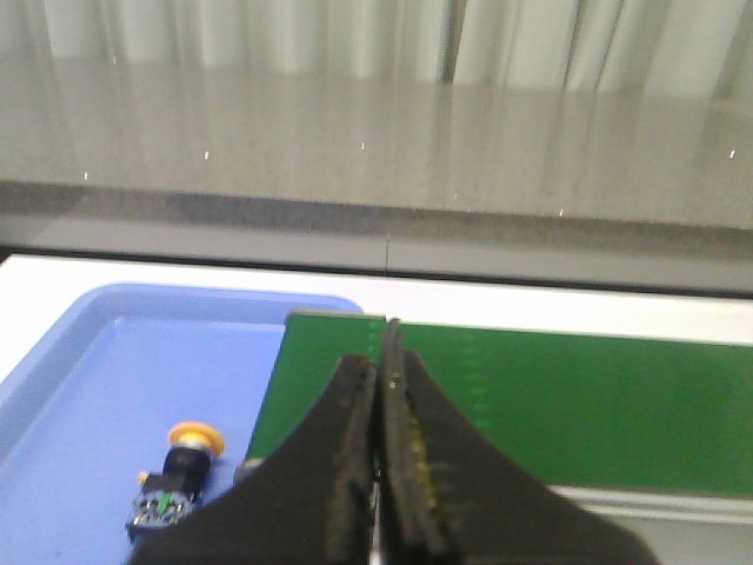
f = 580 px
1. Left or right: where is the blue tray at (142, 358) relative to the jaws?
left
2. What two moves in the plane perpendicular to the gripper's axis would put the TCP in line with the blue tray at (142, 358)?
19.3 centimeters to the left, 17.9 centimeters down
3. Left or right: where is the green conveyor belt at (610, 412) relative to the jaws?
right
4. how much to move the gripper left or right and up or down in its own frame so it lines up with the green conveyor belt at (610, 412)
15.2 centimeters to the right, 15.1 centimeters down
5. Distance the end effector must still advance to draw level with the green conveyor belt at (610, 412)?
21.6 centimeters
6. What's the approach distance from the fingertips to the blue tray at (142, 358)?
33.8 centimeters
